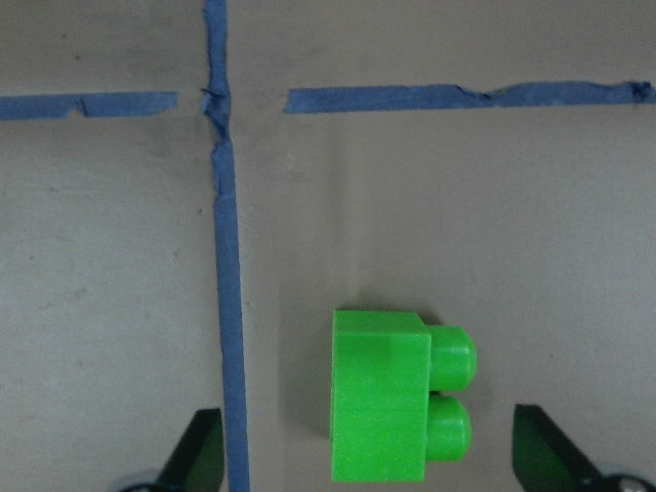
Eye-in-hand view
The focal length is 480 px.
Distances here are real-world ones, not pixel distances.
The segment joining the spot at pixel x=103, y=260 and the spot at pixel x=546, y=421 has a length of 7.3 in.
The depth of the spot at pixel x=605, y=238 is 8.3 in.
Looking through the camera, the spot at pixel x=103, y=260 is about 8.3 in away.
The spot at pixel x=372, y=295 and the spot at pixel x=605, y=238 sit about 4.2 in from each other.
In this image, the depth of the spot at pixel x=372, y=295 is roughly 8.4 in.
